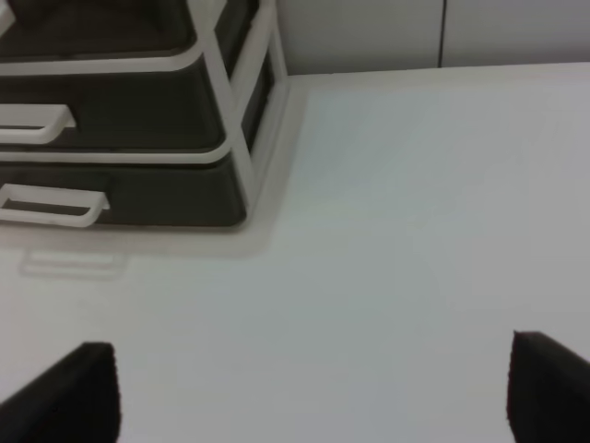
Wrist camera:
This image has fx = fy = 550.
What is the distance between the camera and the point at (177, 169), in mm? Maybe 482 mm.
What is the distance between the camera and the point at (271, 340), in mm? Maybe 458 mm.
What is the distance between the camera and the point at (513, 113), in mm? Maybe 592 mm.
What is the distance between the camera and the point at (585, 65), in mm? Maybe 625 mm.
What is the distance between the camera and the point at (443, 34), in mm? Maybe 659 mm.
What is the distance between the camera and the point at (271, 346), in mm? Maybe 454 mm.
